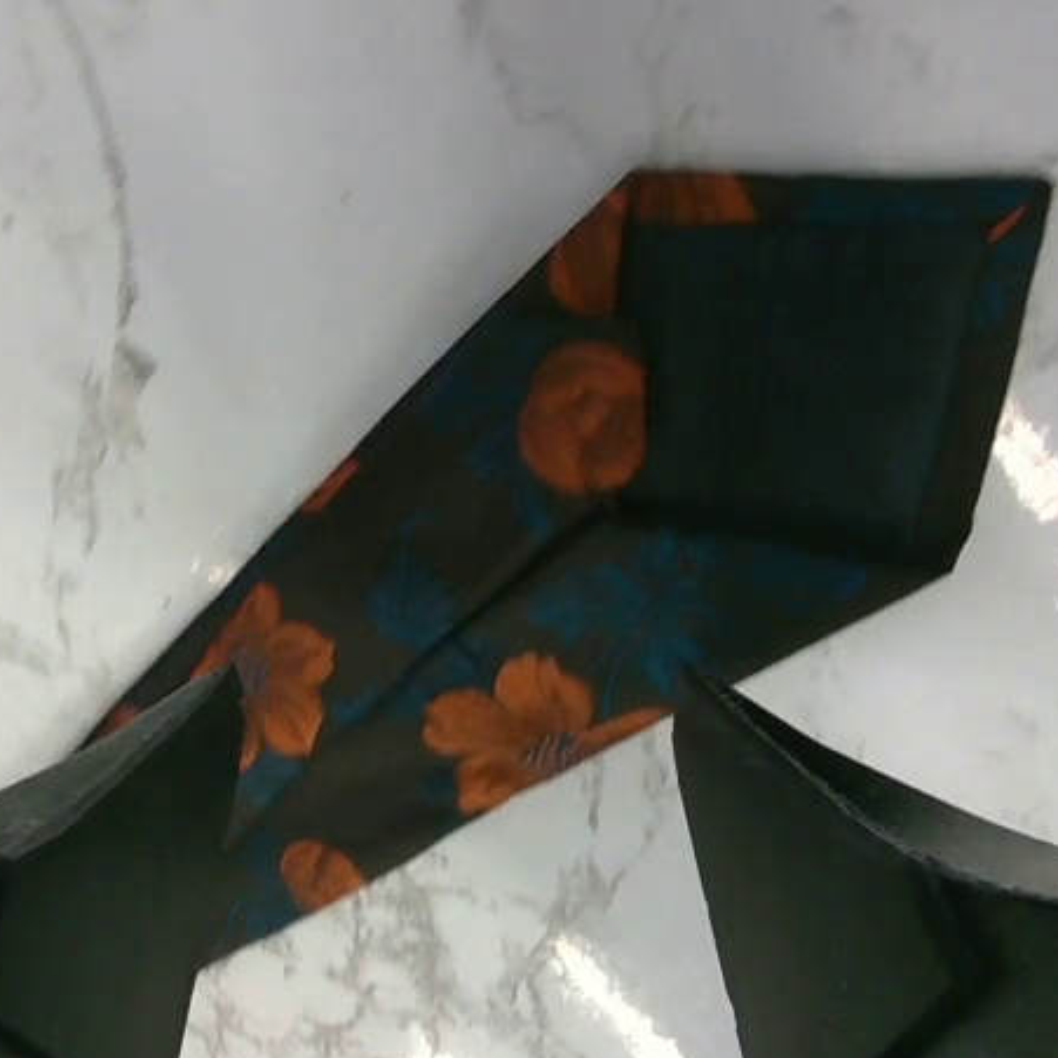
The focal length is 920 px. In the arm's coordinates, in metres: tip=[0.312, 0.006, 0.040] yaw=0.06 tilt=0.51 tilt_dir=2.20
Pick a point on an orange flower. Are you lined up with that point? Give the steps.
Orange flower: pixel (514, 737)
Going straight down, the gripper lands at: (490, 631)
Error right in the image ≈ 0.005 m
Error up in the image ≈ -0.024 m
Image right, in the arm's axes = (cos(yaw), sin(yaw)) = (cos(0.06), sin(0.06)) = (0.998, 0.060)
Image up, in the arm's axes = (-sin(yaw), cos(yaw)) = (-0.060, 0.998)
Move = error right × image right + error up × image up = 0.005 × (0.998, 0.060) + (-0.024) × (-0.060, 0.998) = (0.006, -0.024) m
Target = tip + move = (0.312, 0.006) + (0.006, -0.024) = (0.318, -0.018) m
Length of the move = √(0.006² + (-0.024)²) = 0.025 m
Lined up (within 0.02 m)? 0.025 ≥ 0.02, so no
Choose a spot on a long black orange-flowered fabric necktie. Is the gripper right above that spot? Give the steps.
Long black orange-flowered fabric necktie: pixel (702, 444)
Going straight down, the gripper lands at: (490, 631)
Error right in the image ≈ 0.033 m
Error up in the image ≈ 0.038 m
Image right, in the arm's axes = (cos(yaw), sin(yaw)) = (cos(0.06), sin(0.06)) = (0.998, 0.060)
Image up, in the arm's axes = (-sin(yaw), cos(yaw)) = (-0.060, 0.998)
Move = error right × image right + error up × image up = 0.033 × (0.998, 0.060) + 0.038 × (-0.060, 0.998) = (0.031, 0.040) m
Target = tip + move = (0.312, 0.006) + (0.031, 0.040) = (0.343, 0.046) m
Length of the move = √(0.031² + 0.040²) = 0.051 m
Lined up (within 0.02 m)? 0.051 ≥ 0.02, so no
